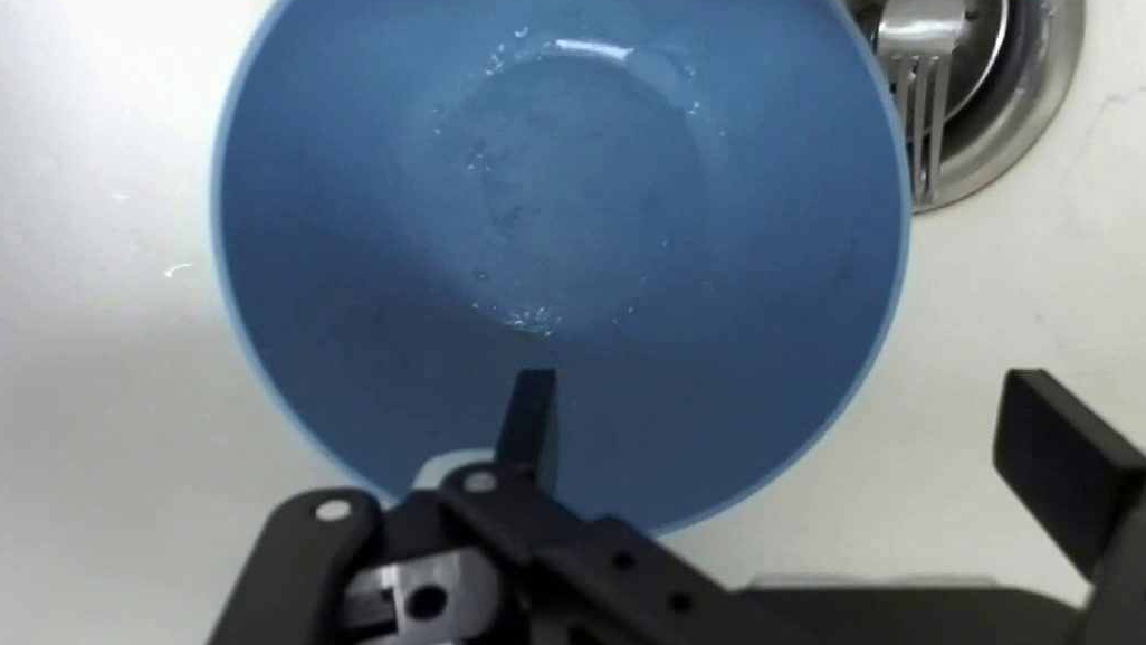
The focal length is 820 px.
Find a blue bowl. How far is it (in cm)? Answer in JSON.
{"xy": [559, 170], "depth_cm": 26.1}
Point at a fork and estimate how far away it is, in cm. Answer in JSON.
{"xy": [920, 21], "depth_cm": 25.8}
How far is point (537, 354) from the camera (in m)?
0.274
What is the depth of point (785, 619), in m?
0.087
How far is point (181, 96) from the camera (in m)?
0.244
